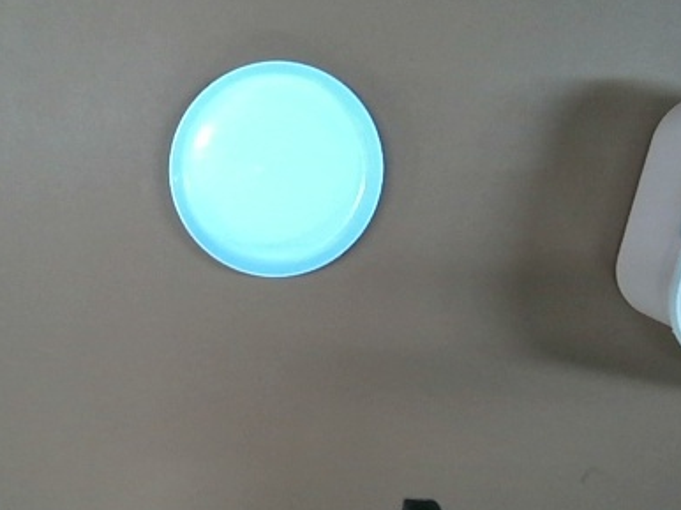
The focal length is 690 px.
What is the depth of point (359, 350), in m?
0.638
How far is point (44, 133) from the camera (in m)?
0.615
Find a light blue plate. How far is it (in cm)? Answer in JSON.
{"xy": [277, 166], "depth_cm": 60.7}
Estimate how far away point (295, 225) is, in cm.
61.4
